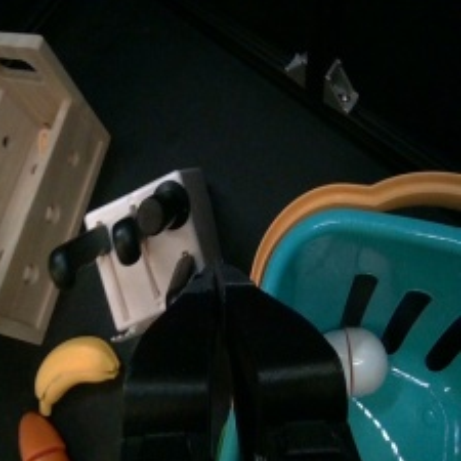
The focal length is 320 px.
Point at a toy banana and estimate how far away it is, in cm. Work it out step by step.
Pixel: (80, 359)
Edge pixels: (35, 390), (109, 347)
Size in the image = sqrt((109 - 35)^2 + (390 - 347)^2) = 86 px
Real size: about 8.3 cm
Distance from the camera = focal length * real size / size in the image = 320 * 8.3 / 86 = 30.9 cm
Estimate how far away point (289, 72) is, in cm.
33.6
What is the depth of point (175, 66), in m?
0.422
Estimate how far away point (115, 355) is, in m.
0.322
